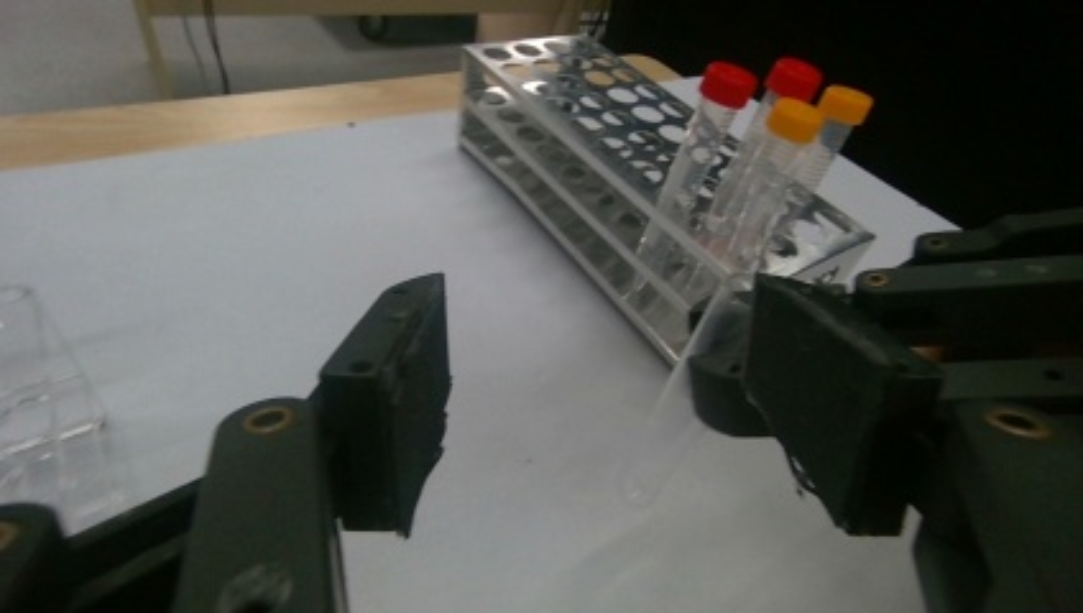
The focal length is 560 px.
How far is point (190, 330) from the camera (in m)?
0.248
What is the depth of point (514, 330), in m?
0.284
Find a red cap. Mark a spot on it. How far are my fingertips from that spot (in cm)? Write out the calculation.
Where the fingertips would meet: pixel (591, 338), depth: about 11.2 cm
Red cap: pixel (726, 85), depth: about 22.0 cm
Ahead = object depth - fingertip depth = 22.0 - 11.2 = 10.8 cm
Right of the fingertips: about 6.4 cm
Down from the fingertips: about -9.4 cm
Straight-line distance = sqrt(ahead^2 + right^2 + down^2) = sqrt(10.8^2 + 6.4^2 + (-9.4)^2) = 15.7 cm
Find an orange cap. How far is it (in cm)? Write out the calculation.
Pixel: (795, 121)
Edge pixels: (772, 109), (817, 132)
Size in pixels = sqrt((817 - 772)^2 + (132 - 109)^2) = 51 px
Actual size: about 2.1 cm
Depth = focal length * actual size / size in pixels = 560 * 2.1 / 51 = 23.1 cm
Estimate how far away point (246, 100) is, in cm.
42.7
